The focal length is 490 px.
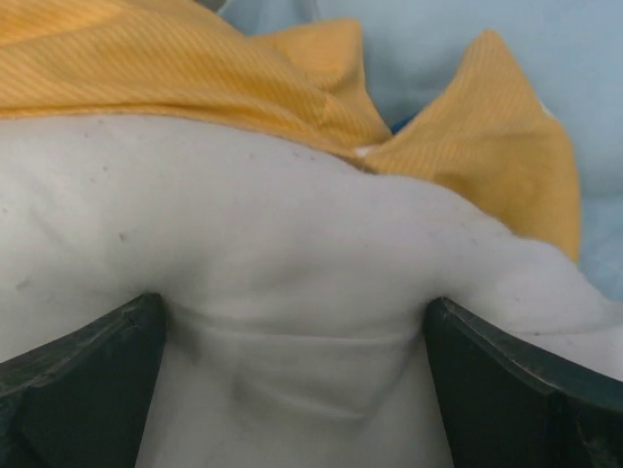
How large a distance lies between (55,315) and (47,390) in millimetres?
65

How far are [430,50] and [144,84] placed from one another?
0.140m

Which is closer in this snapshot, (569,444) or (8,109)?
(569,444)

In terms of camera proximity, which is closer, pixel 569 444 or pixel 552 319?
pixel 569 444

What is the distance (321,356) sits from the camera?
0.138 m

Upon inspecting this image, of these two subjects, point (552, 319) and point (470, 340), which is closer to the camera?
point (470, 340)

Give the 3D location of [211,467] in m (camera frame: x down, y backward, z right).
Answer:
(0.064, -0.131, -0.028)

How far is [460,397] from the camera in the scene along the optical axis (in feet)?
0.382

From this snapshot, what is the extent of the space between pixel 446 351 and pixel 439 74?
151 mm

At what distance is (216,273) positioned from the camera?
0.138 metres

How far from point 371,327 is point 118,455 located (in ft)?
0.243

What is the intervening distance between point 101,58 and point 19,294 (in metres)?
0.073

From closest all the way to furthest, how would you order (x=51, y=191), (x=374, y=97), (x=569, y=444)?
(x=569, y=444)
(x=51, y=191)
(x=374, y=97)

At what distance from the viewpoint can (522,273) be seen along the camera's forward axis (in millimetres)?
147

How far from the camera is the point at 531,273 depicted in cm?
14.7

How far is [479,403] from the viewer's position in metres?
0.104

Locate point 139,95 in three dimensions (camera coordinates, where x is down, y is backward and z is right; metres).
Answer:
(-0.041, -0.146, -0.052)

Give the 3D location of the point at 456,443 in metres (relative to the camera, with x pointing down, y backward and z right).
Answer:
(0.052, -0.119, 0.036)

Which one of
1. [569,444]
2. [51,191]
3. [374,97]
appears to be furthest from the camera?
[374,97]

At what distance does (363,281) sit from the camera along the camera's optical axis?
140 millimetres

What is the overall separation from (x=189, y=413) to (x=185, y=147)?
0.077 m

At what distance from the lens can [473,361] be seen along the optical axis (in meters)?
0.107

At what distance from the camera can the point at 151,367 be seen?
0.136m
